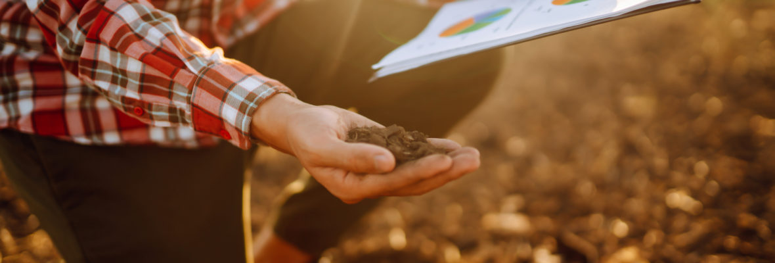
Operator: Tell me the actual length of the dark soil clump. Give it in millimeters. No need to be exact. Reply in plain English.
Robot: I'd put the dark soil clump at 81 mm.
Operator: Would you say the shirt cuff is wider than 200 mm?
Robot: No.
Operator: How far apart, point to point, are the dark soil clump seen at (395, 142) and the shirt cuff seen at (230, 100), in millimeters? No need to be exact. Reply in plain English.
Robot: About 144 mm.
